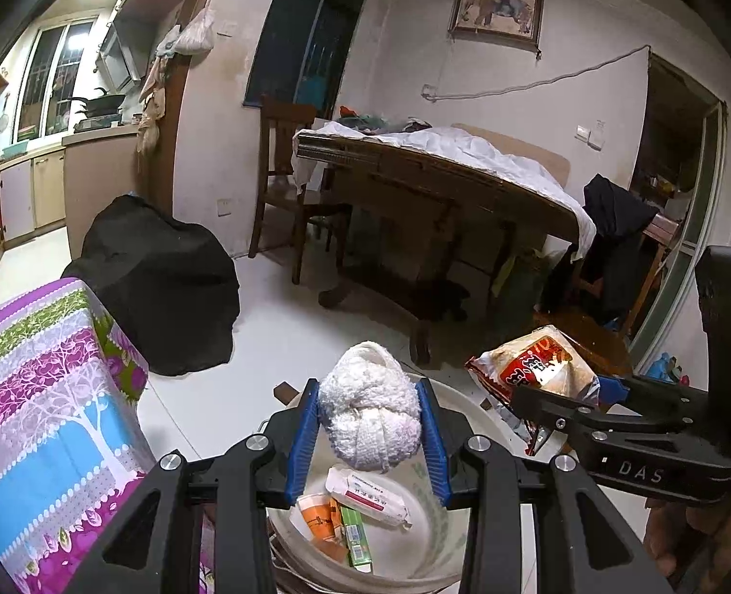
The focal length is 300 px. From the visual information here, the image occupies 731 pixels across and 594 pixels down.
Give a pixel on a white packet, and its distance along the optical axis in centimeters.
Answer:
[370,498], 33.2 centimeters

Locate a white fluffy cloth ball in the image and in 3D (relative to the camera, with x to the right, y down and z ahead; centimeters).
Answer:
[370, 406], at (0.2, 4.0, 10.2)

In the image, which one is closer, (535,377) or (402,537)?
(535,377)

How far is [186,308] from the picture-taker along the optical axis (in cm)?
94.0

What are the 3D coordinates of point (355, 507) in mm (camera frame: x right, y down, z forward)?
(-15, 282, 326)

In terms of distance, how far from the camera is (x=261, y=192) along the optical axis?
4.943 feet

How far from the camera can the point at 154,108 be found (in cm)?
87.7

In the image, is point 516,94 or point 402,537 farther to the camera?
point 516,94

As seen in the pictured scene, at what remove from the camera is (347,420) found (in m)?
0.101

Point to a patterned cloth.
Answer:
[55, 392]

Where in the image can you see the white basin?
(431, 541)

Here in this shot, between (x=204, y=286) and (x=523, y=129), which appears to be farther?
(x=523, y=129)

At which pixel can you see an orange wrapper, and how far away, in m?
(316, 515), 0.319 m

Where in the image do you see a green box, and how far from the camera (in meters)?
[355, 537], 0.292 meters

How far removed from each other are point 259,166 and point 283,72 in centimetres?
60.7

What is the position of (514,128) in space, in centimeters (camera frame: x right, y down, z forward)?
(84.4, -97.5, 134.7)

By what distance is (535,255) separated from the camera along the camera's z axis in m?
1.247

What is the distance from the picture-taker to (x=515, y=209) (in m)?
0.547

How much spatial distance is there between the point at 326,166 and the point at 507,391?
3.187ft

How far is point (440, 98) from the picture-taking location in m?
1.540

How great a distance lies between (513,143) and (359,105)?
1109 mm

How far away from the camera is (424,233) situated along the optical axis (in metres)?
0.817

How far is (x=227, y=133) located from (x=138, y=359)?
1.256 metres
